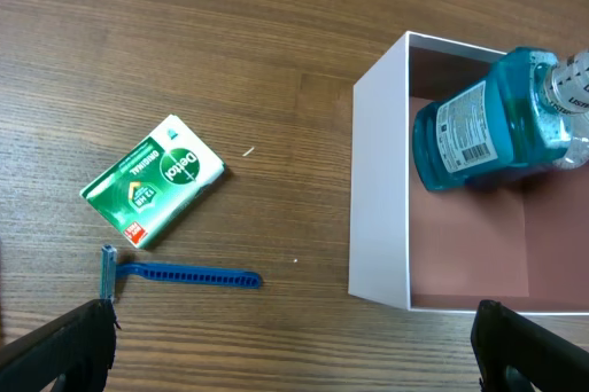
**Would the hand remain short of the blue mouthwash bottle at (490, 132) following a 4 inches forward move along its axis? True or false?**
True.

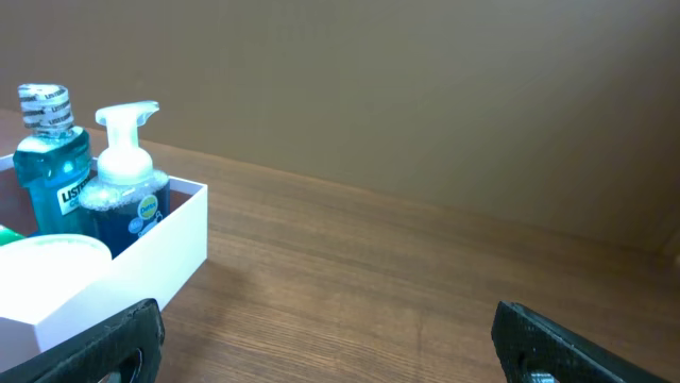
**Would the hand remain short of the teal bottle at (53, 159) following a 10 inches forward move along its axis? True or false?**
False.

